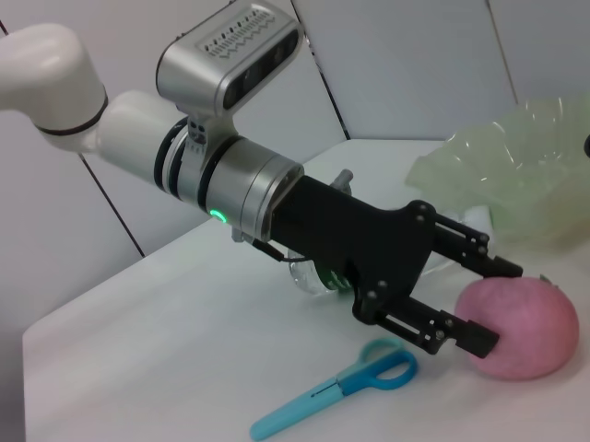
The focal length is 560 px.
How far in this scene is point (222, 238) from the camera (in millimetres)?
793

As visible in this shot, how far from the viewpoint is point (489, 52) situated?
24.50 inches

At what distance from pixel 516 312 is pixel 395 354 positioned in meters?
0.104

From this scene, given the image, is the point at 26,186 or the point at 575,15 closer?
the point at 575,15

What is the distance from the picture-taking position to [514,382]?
33.2cm

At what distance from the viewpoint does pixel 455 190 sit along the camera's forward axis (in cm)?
55.6

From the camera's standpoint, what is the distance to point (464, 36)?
64.2 cm

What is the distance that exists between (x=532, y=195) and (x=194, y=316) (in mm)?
361

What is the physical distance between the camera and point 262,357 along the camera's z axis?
0.473 metres

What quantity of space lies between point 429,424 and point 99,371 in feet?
1.246

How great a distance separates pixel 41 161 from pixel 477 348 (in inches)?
27.61

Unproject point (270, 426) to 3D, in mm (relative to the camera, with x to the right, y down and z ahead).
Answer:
(-21, 139, 380)

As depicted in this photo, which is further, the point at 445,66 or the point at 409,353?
the point at 445,66

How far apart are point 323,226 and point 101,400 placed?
1.058ft

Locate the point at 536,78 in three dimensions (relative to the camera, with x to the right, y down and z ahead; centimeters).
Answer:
(24.5, -15.0, 58.9)

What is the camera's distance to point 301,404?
38.4 cm

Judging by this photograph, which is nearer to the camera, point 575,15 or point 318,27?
point 575,15

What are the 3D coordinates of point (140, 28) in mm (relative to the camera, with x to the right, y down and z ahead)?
(-236, -286, 828)

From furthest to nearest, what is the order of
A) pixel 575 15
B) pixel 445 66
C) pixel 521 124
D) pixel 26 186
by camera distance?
pixel 26 186 → pixel 445 66 → pixel 521 124 → pixel 575 15

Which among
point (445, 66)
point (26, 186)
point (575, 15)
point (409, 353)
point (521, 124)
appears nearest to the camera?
point (409, 353)

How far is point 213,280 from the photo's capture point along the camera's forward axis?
2.202 feet

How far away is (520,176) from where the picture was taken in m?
0.561

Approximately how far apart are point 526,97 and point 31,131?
653 millimetres
